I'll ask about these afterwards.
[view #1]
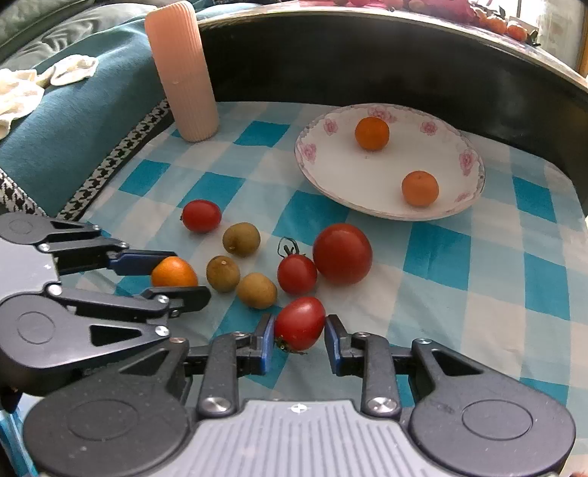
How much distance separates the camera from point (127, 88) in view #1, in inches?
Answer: The camera is 11 inches from point (127, 88) in view #1.
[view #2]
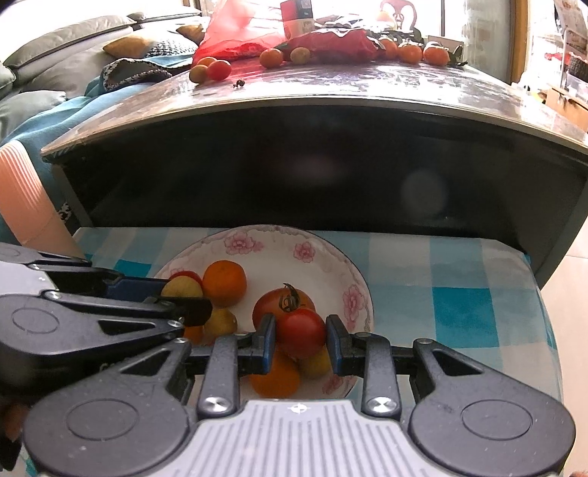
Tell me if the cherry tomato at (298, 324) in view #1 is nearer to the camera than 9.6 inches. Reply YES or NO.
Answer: YES
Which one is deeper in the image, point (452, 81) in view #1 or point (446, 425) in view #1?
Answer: Point (452, 81) in view #1 is deeper.
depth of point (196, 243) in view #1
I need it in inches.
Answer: 9 inches.
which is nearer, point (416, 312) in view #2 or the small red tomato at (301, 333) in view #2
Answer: The closer one is the small red tomato at (301, 333) in view #2.
